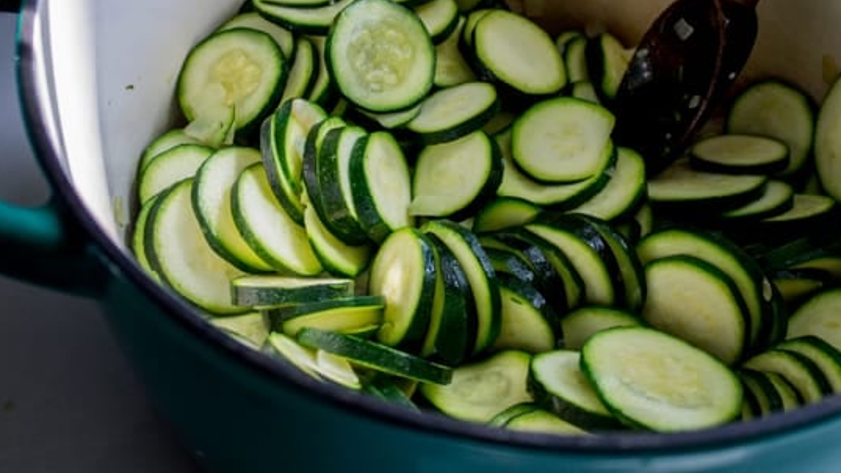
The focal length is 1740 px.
The physical length of the sliced zucchini at pixel (660, 381) comes to roughly 50 mm.
